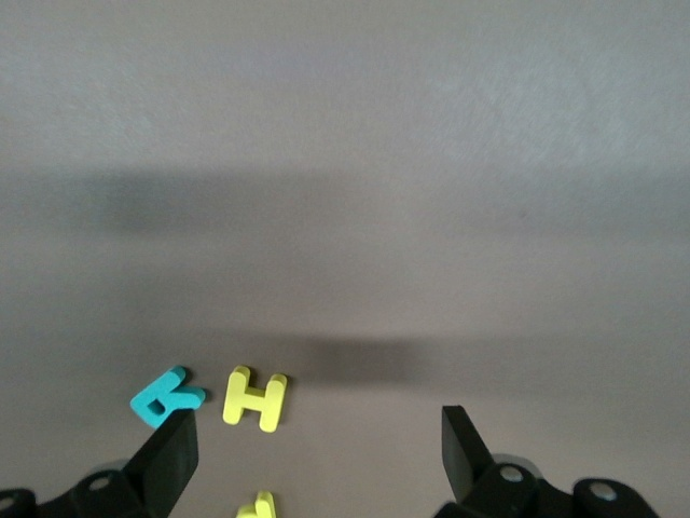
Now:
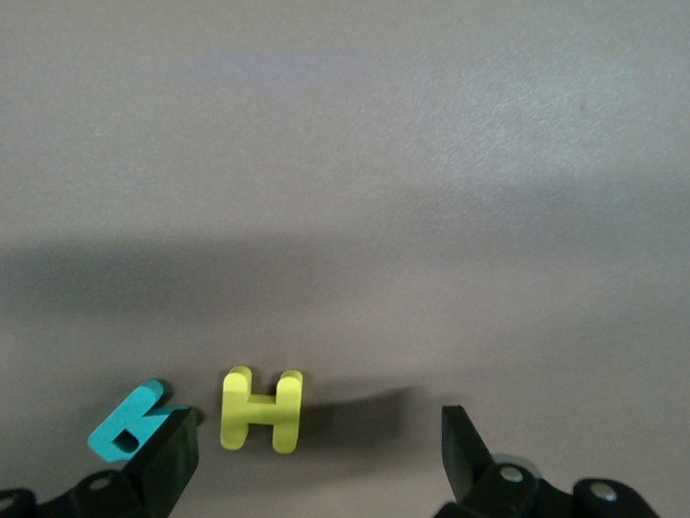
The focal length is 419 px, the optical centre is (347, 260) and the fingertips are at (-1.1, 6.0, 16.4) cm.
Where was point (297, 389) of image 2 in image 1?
[280, 390]
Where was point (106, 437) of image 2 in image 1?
[143, 402]
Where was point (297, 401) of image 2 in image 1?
[279, 398]
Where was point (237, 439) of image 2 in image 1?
[235, 418]
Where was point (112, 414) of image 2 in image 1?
[148, 387]
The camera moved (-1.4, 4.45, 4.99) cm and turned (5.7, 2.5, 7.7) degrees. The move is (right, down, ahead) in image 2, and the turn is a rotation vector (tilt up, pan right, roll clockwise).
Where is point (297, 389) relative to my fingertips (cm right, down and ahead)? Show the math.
Match in image 1: (280, 390)
Lens distortion: small
Corrected for the turn = (280, 390) rotated by (-5.7, -2.5, -7.7) degrees = (280, 448)
Disparity in y = 448 - 389 = 59 px
Pixels from centre = 448 - 260 = 188 px
Depth = (focal length × move down - pixels from centre × move ahead) / disparity = (419 × 4.45 - 188 × 4.99) / 59 = (1864.55 - 938.12) / 59 = 926.43 / 59 = 15.7 cm
Right of the camera = (x - centre x) × depth / focal length = (297 - 347) × 15.7 / 419 = -1.9 cm
Down from the camera = (y - centre y) × depth / focal length = (389 - 260) × 15.7 / 419 = 4.8 cm
Offset = (right, down, depth) - fingertips = (-1.9, 4.8, 15.7) - (-1.1, 6.0, 16.4) = (-0.8, -1.2, -0.7) cm
Between the fingers? maybe
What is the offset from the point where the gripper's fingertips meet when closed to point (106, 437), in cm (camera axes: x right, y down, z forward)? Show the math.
Match in image 1: (143, 402)
Lens distortion: small
Corrected for the turn = (143, 402) rotated by (-5.7, -2.5, -7.7) degrees = (136, 484)
Disparity in y = 484 - 437 = 47 px
Pixels from centre = 484 - 260 = 224 px
Depth = (focal length × move down - pixels from centre × move ahead) / disparity = (419 × 4.45 - 224 × 4.99) / 47 = (1864.55 - 1117.76) / 47 = 746.79 / 47 = 15.9 cm
Right of the camera ≈ -9.3 cm
Down from the camera ≈ 6.8 cm
Offset = (right, down, depth) - fingertips = (-9.3, 6.8, 15.9) - (-1.1, 6.0, 16.4) = (-8.2, 0.8, -0.5) cm
Between the fingers? no
